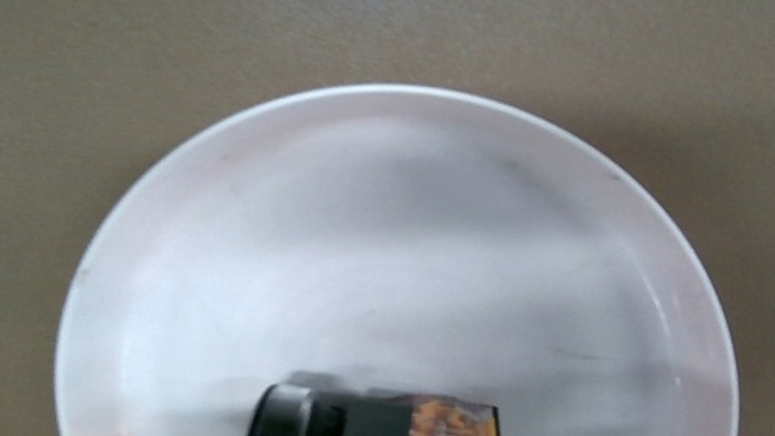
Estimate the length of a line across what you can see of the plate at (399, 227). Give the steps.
Real size ≈ 18.2 cm
Opposite edges: (55, 365), (735, 365)
Apparent size = 735 − 55 = 680 px
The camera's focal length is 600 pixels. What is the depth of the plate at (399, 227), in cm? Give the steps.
Distance = focal length × real size / apparent size = 600 × 18.2 / 680 = 16.1 cm
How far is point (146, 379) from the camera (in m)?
0.177
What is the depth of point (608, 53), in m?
0.154
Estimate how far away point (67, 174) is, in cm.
16.9
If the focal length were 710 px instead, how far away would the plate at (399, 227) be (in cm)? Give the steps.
Distance = focal length × real size / apparent size = 710 × 18.2 / 680 = 19.0 cm
